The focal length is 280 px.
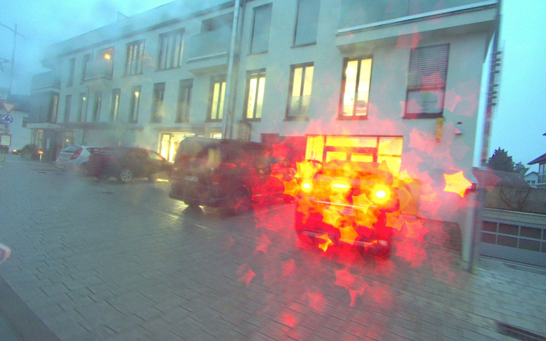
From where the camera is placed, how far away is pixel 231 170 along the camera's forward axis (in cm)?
715

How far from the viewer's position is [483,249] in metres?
5.10

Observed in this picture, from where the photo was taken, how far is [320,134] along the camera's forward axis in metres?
11.7

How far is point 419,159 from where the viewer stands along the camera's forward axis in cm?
974

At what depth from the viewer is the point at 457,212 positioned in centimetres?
908

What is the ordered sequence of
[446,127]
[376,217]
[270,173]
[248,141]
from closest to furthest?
[376,217], [270,173], [446,127], [248,141]

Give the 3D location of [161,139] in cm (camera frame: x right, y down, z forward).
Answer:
(-701, -233, 1749)

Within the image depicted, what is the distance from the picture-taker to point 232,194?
7.20 m

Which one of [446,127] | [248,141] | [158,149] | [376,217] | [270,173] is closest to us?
[376,217]

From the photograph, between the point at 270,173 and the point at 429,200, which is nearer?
the point at 270,173

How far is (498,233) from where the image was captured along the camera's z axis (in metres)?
18.1

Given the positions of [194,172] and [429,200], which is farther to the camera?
[429,200]

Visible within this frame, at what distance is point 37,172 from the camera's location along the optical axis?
13.8 meters

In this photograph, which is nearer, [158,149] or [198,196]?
[198,196]

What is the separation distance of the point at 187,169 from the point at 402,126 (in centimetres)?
759

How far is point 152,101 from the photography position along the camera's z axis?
1801cm

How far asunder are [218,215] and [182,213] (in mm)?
924

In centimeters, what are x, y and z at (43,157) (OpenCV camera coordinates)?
(-2157, -186, 2626)

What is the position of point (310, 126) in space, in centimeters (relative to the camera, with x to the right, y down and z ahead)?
(154, -211, 1201)

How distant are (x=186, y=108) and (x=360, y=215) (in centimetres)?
1419

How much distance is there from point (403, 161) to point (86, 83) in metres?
23.1

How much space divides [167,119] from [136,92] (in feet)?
14.2

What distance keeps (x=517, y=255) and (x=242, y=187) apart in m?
19.4
